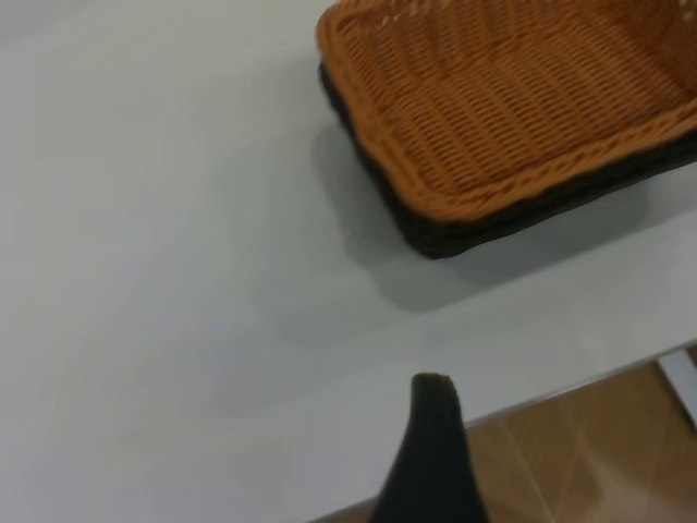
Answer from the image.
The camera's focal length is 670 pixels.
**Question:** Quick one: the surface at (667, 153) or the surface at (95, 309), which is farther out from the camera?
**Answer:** the surface at (95, 309)

